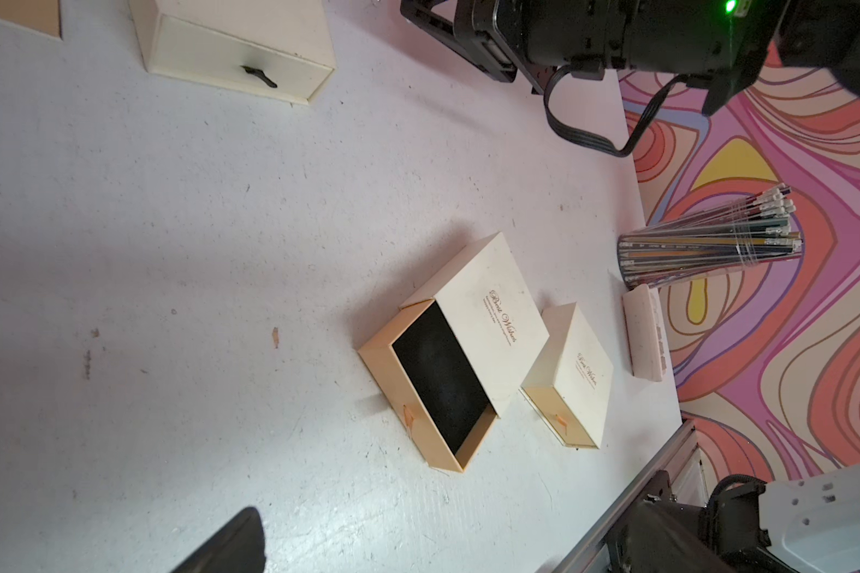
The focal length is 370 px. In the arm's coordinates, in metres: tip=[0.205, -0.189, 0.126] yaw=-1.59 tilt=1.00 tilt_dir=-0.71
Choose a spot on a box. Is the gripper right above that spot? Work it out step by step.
Box: at (448, 360)
Spot straight below the gripper: (272, 479)
Gap right in the picture: about 0.094 m
Gap up in the picture: about 0.061 m
Picture right, in the arm's axes = (cos(yaw), sin(yaw)) = (cos(-1.59), sin(-1.59)) = (-0.019, -1.000)
Picture up, in the arm's axes = (-sin(yaw), cos(yaw)) = (1.000, -0.019)
Move = gap right * picture right + gap up * picture up = 0.094 * (-0.019, -1.000) + 0.061 * (1.000, -0.019) = (0.059, -0.095) m
Target = tip + move = (0.205, -0.189) + (0.059, -0.095) = (0.264, -0.284) m
Length of the move = sqrt(0.059^2 + (-0.095)^2) = 0.112 m
Lined up (within 0.02 m)? 0.112 >= 0.02, so no
